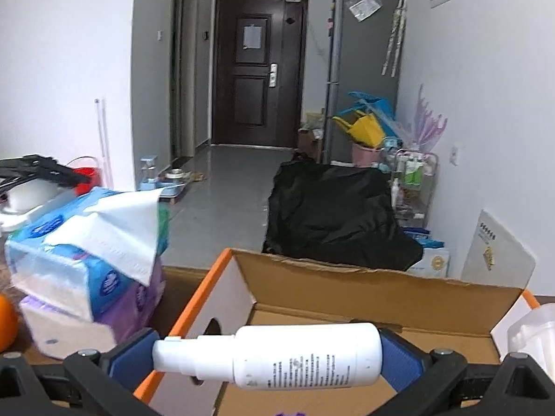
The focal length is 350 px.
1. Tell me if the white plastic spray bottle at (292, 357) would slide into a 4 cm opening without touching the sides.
Yes
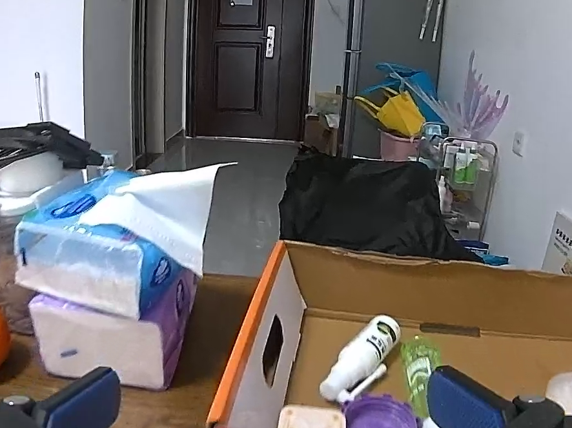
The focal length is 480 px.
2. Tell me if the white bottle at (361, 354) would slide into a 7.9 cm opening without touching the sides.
Yes
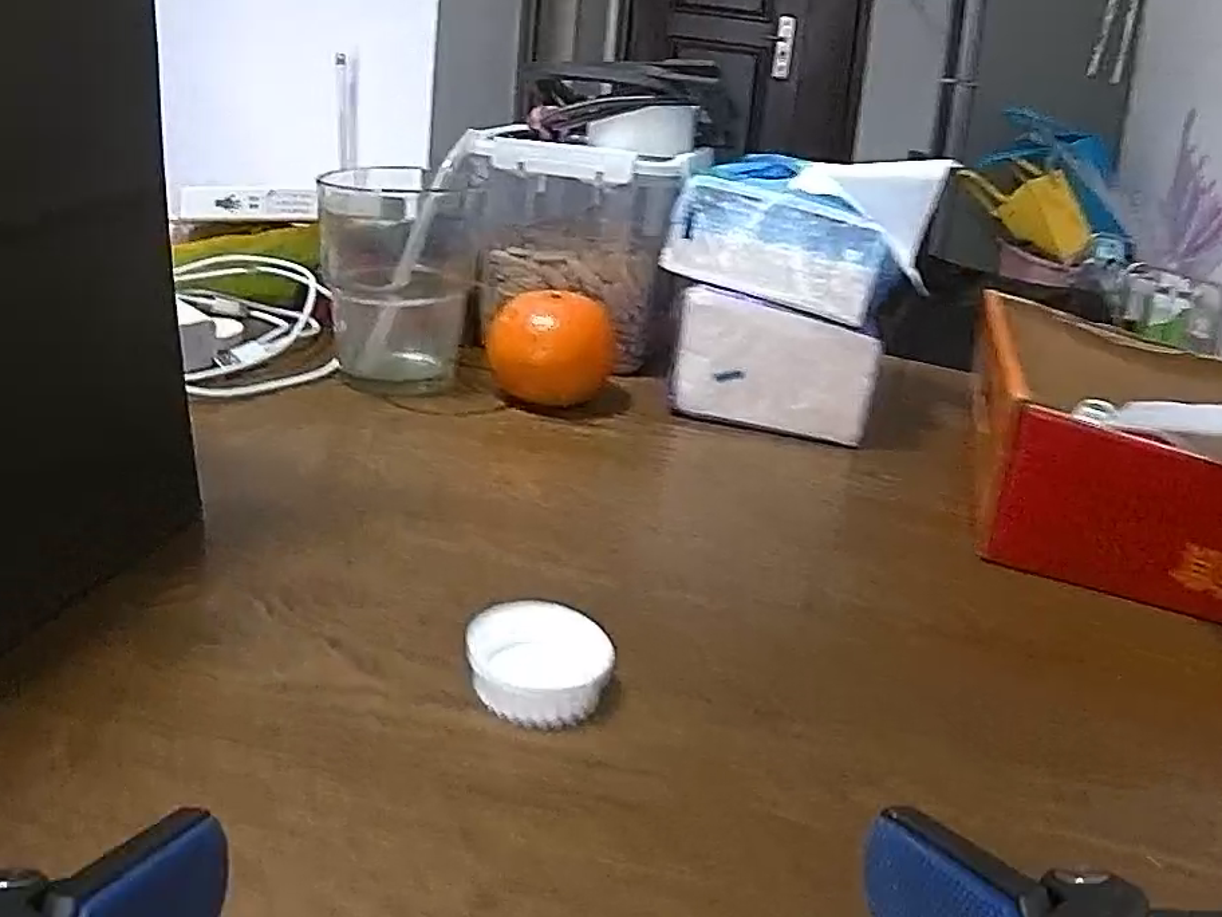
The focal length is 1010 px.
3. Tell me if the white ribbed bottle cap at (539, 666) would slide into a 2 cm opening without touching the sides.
No
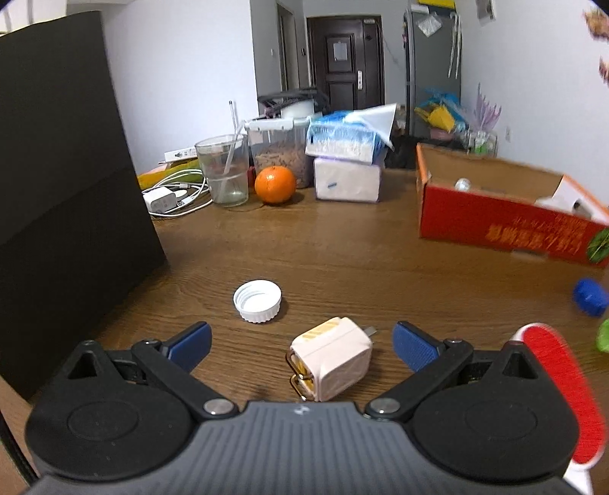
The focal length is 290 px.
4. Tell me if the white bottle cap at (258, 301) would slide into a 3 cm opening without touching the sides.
No
